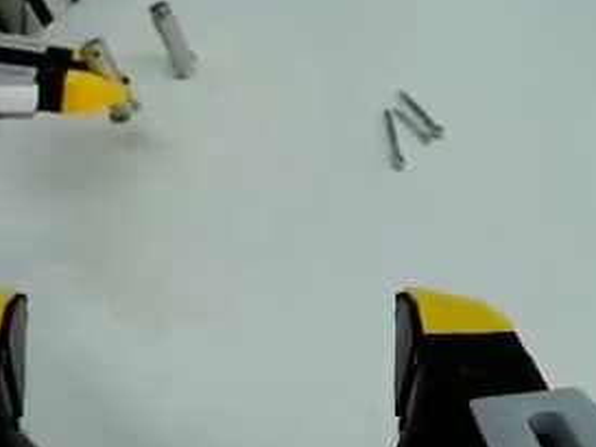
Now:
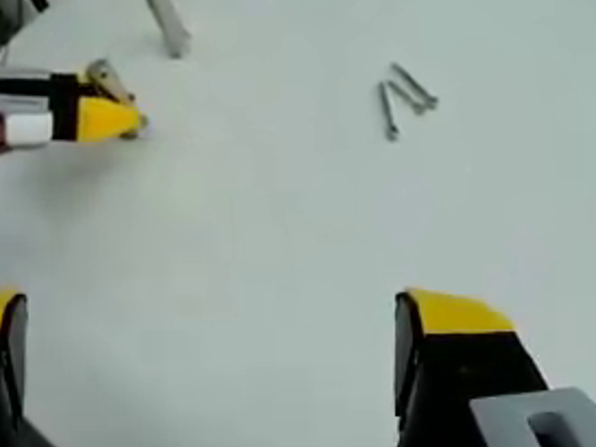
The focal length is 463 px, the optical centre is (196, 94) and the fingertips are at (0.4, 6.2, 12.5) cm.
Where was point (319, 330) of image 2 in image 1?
[320, 347]
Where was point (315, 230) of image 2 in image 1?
[319, 254]
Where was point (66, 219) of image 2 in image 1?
[66, 222]
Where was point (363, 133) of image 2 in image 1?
[368, 161]
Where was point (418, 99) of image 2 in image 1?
[424, 128]
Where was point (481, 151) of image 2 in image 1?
[485, 179]
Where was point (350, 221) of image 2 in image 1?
[354, 247]
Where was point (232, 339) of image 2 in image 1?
[233, 355]
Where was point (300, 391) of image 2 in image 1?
[298, 405]
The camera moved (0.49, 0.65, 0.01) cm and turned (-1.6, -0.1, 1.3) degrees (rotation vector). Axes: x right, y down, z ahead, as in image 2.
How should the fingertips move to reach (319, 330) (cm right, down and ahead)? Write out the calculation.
Same point in image 1: (320, 347)
Lens distortion: too large to triangulate
Depth ≈ 18.8 cm
Right of the camera ≈ 5.7 cm
Down from the camera ≈ 10.9 cm
From the fingertips = (right, down, depth) - fingertips = (5.7, 10.9, 18.8) - (0.4, 6.2, 12.5) = (5.3, 4.7, 6.3) cm
Would the fingertips close on that exact spot? no
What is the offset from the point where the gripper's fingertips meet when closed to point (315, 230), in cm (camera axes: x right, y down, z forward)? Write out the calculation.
Same point in image 1: (319, 254)
Lens distortion: too large to triangulate
Depth ≈ 23.3 cm
Right of the camera ≈ 6.3 cm
Down from the camera ≈ 7.2 cm
From the fingertips = (right, down, depth) - fingertips = (6.3, 7.2, 23.3) - (0.4, 6.2, 12.5) = (5.9, 1.0, 10.8) cm
Would the fingertips close on that exact spot? no
